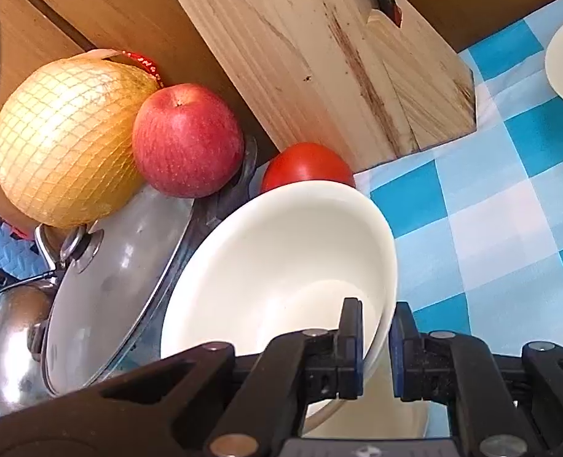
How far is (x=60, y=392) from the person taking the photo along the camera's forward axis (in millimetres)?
350

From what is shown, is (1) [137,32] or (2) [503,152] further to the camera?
(1) [137,32]

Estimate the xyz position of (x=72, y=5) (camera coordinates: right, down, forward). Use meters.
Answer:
(-0.198, -0.194, 0.350)

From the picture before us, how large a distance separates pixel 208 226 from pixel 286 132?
0.094m

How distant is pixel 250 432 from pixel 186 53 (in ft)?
1.258

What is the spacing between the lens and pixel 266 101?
1.087 ft

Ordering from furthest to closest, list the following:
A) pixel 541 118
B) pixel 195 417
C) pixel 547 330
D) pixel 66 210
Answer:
1. pixel 66 210
2. pixel 541 118
3. pixel 547 330
4. pixel 195 417

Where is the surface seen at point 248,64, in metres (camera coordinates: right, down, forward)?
(-0.026, -0.114, 0.307)

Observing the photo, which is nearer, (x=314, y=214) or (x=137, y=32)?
(x=314, y=214)

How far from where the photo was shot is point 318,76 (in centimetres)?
30.0

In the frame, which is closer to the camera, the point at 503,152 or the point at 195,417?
the point at 195,417

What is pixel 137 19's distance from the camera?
0.362 metres

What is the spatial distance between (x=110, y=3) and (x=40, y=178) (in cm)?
16.1

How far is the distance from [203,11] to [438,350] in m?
0.265

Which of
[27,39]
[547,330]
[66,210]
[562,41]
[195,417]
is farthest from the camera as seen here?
[27,39]

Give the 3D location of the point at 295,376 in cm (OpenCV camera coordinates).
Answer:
(0.2, 2.8, 8.4)

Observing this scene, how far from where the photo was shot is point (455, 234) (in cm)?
26.5

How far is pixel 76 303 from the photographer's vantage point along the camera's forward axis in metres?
0.374

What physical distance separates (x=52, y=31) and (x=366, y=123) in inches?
12.76

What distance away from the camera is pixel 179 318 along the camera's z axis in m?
0.195

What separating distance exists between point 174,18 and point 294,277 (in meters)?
0.274

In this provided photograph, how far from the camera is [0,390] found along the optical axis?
0.497 meters

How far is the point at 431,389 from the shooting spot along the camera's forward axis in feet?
0.305
